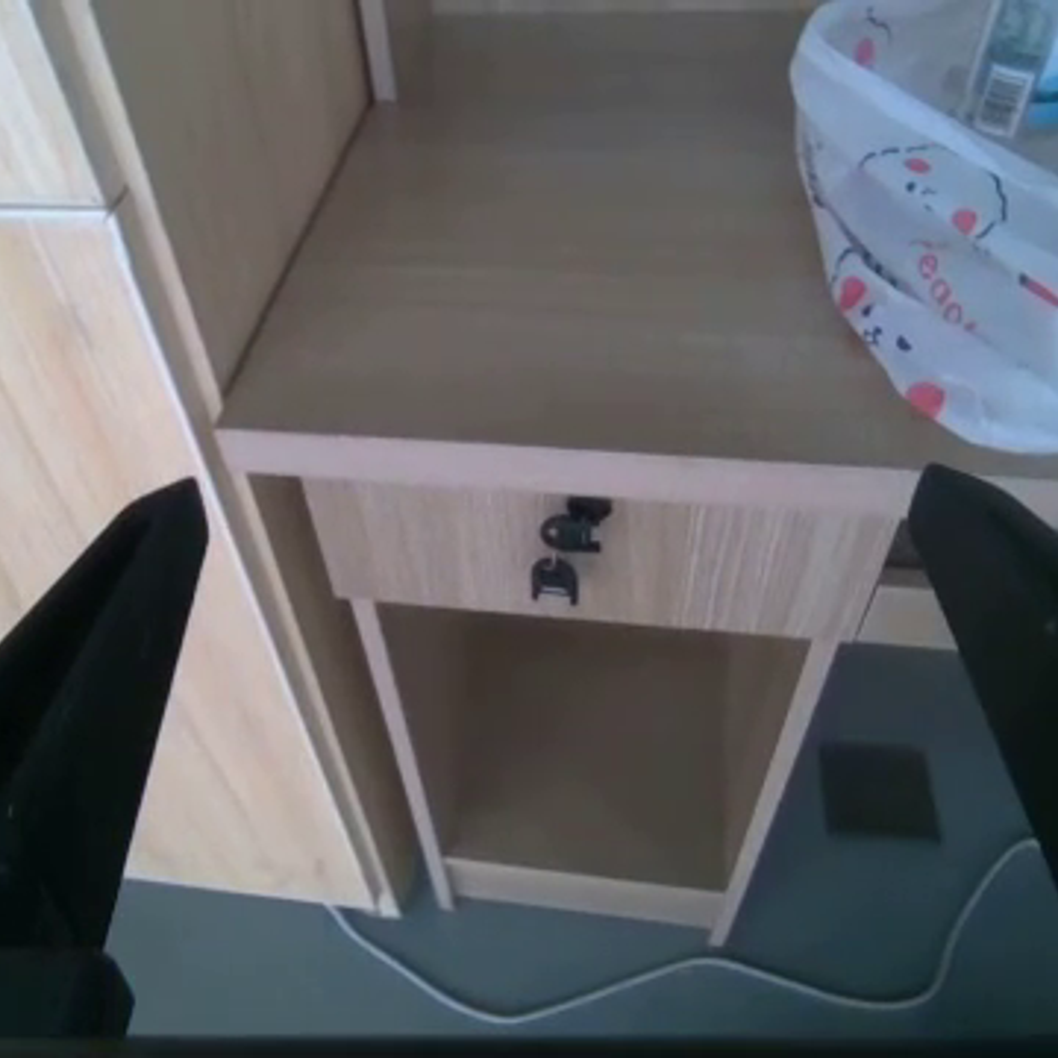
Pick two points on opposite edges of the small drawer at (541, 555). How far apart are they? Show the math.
True span ≈ 28.7 cm
Opposite edges: (320, 541), (875, 578)
Span in the image = √((875 − 320)² + (578 − 541)²) = 556 px
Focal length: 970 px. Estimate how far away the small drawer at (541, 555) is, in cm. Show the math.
Depth = focal length × true span / span in the image = 970 × 28.7 / 556 = 50.1 cm
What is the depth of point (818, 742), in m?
1.07
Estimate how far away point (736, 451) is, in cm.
42.5
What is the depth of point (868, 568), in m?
0.48
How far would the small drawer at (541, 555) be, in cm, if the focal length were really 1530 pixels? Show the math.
Depth = focal length × true span / span in the image = 1530 × 28.7 / 556 = 79.0 cm
